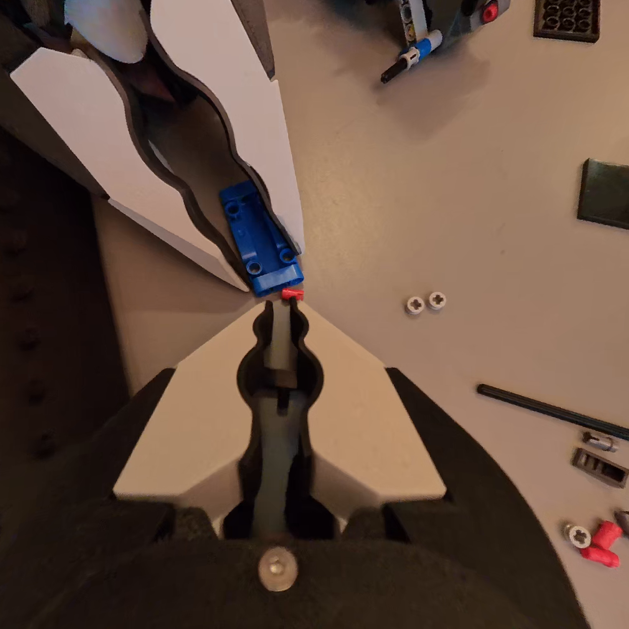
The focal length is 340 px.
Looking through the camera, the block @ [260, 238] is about 16 centimeters away.
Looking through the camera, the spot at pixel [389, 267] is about 16 centimeters away.
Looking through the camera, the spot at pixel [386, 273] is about 16 centimeters away.
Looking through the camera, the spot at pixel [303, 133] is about 18 centimeters away.
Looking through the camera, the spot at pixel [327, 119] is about 19 centimeters away.
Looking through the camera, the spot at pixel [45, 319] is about 13 centimeters away.
